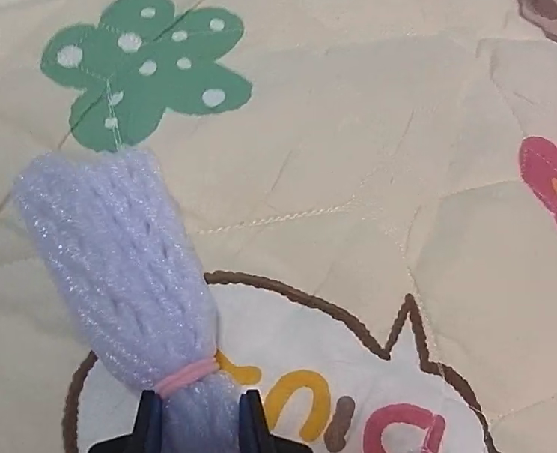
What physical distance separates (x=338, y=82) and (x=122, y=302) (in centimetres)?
14.0

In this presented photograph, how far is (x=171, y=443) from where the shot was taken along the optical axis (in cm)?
11.1

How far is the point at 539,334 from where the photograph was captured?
0.17 m

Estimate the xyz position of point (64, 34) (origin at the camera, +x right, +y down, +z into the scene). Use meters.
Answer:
(-0.097, -0.096, 0.190)

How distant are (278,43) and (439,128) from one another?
0.08 m

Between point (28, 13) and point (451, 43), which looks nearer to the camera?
point (28, 13)

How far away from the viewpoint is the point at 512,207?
0.19m

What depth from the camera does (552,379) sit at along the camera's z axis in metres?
0.16

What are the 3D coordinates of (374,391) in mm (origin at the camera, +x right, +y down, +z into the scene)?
(35, 56, 151)

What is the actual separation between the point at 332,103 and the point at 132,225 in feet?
0.37

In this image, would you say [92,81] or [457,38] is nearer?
[92,81]

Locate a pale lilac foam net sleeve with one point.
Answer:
(138, 289)

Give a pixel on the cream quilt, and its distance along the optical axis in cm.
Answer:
(347, 175), 18.3 cm

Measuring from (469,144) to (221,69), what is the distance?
4.61 inches

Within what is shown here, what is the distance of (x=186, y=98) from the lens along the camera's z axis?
18.3cm

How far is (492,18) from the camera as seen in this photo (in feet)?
0.81

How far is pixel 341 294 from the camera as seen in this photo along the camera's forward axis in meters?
0.16

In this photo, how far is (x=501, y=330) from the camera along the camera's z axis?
168 millimetres

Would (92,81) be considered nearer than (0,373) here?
No
